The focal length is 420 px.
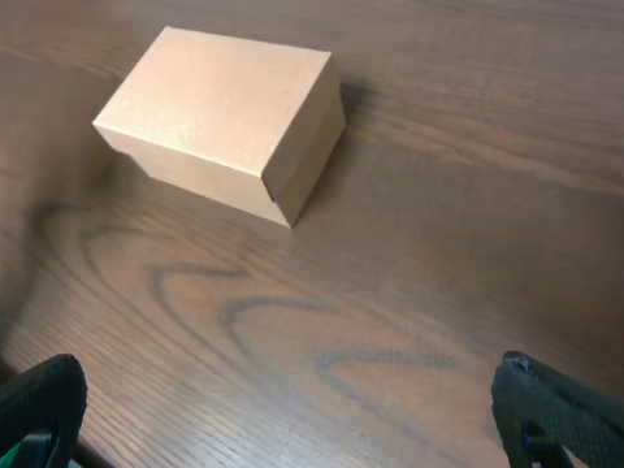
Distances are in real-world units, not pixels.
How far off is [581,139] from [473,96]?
0.344 ft

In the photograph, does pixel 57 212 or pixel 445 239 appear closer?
pixel 445 239

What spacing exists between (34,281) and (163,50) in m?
0.290

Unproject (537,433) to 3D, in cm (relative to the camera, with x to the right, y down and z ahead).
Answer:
(4.2, 3.8, 8.2)

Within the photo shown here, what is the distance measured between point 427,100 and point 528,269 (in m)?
0.199

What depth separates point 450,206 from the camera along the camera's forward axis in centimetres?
39.1

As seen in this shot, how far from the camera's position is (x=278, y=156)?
1.115 ft

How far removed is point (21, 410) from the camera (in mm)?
70

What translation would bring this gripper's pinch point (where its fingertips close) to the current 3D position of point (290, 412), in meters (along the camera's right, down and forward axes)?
(-0.011, 0.111, 0.248)

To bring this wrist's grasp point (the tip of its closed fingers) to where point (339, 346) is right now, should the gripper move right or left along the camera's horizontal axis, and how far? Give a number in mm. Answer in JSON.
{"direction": "right", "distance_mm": 29}

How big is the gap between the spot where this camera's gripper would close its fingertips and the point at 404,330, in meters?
0.275

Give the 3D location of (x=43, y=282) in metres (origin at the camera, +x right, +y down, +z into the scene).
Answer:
(-0.297, 0.054, 0.446)

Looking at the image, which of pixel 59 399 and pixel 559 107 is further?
pixel 559 107

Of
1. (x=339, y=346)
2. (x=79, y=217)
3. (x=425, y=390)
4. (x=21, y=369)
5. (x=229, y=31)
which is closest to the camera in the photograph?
(x=425, y=390)

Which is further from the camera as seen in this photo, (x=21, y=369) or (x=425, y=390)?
(x=21, y=369)

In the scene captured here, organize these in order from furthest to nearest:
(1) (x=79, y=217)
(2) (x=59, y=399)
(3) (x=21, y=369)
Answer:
(1) (x=79, y=217), (3) (x=21, y=369), (2) (x=59, y=399)

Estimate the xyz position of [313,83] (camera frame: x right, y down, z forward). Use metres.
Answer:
(0.001, -0.125, 0.350)

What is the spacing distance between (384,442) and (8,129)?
2.056ft

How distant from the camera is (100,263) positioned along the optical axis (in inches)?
17.38

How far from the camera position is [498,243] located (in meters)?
0.368

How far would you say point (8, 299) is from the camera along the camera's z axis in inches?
17.55

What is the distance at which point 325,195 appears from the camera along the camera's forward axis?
16.61 inches

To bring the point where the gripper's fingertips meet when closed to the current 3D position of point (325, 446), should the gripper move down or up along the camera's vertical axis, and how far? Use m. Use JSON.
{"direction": "down", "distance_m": 0.130}

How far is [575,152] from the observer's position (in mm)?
389

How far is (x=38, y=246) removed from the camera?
0.469 m

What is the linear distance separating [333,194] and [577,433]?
1.171 feet

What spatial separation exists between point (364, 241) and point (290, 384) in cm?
14.2
